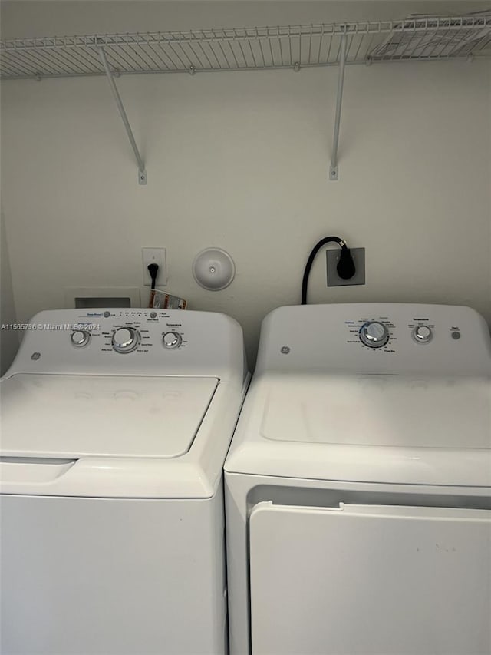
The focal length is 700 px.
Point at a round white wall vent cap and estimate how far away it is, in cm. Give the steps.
Location: (213, 269)
Endpoints: (197, 254), (229, 283)
Span in pixels = sqrt((229 - 197)**2 + (283 - 254)**2) = 43 px
True span ~ 12.8 cm
Distance = focal length * true span / span in pixels = 700 * 12.8 / 43 = 208.4 cm
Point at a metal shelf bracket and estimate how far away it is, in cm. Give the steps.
Location: (337, 118)
Endpoints: (332, 180), (344, 34)
Span in pixels = sqrt((344 - 332)**2 + (180 - 34)**2) = 146 px
True span ~ 41.6 cm
Distance = focal length * true span / span in pixels = 700 * 41.6 / 146 = 199.5 cm
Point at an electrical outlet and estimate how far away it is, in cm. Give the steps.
Location: (334, 265)
Endpoints: (327, 270), (364, 263)
Span in pixels = sqrt((364 - 327)**2 + (270 - 263)**2) = 38 px
True span ~ 10.9 cm
Distance = focal length * true span / span in pixels = 700 * 10.9 / 38 = 200.8 cm
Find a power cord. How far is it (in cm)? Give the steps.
Location: (341, 267)
Endpoints: (301, 286), (348, 248)
Span in pixels = sqrt((348 - 301)**2 + (286 - 248)**2) = 60 px
True span ~ 17.3 cm
Distance = focal length * true span / span in pixels = 700 * 17.3 / 60 = 201.8 cm
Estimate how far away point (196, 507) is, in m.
1.376
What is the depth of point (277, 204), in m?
2.044
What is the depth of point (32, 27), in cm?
202.4
